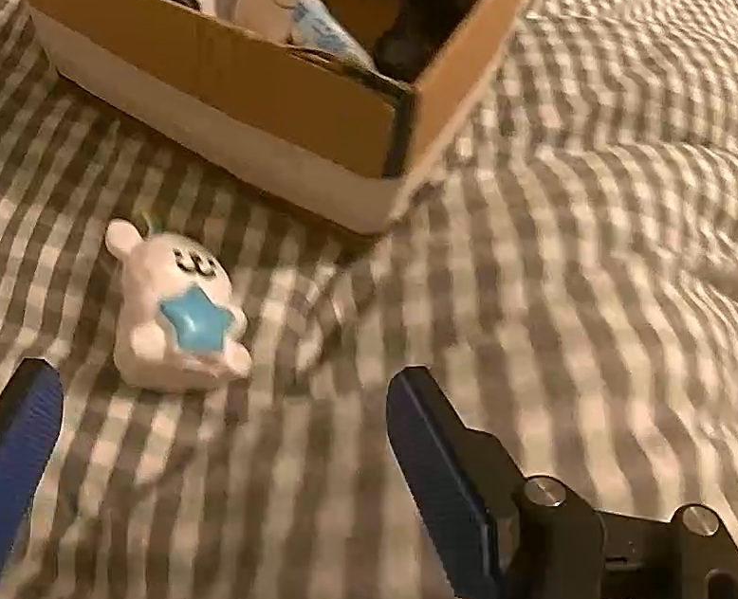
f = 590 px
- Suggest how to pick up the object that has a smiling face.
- grip gently around the sides of its body
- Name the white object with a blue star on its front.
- a toy animal figurine
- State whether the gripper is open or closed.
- The gripper is open.
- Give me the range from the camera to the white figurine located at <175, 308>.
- 200 mm
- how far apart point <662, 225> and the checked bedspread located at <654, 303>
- 68 mm
